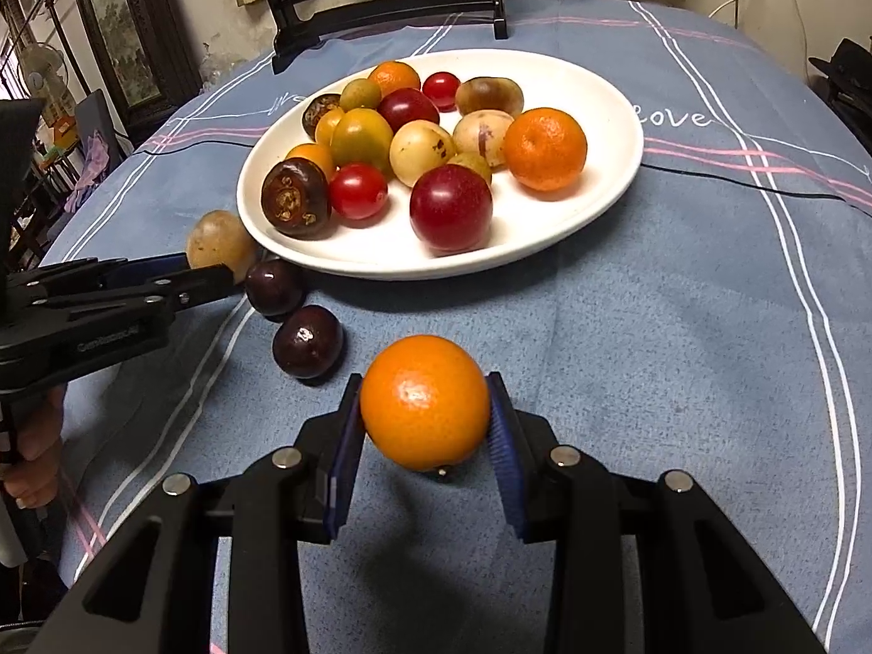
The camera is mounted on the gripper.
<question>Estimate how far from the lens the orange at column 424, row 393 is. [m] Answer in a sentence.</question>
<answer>As far as I can tell, the orange at column 424, row 393 is 0.095 meters from the camera.</answer>
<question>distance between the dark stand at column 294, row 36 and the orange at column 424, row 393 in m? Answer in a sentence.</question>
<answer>The segment joining the dark stand at column 294, row 36 and the orange at column 424, row 393 has a length of 0.650 meters.</answer>
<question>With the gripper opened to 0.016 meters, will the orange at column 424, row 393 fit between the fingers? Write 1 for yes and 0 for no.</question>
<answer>0</answer>
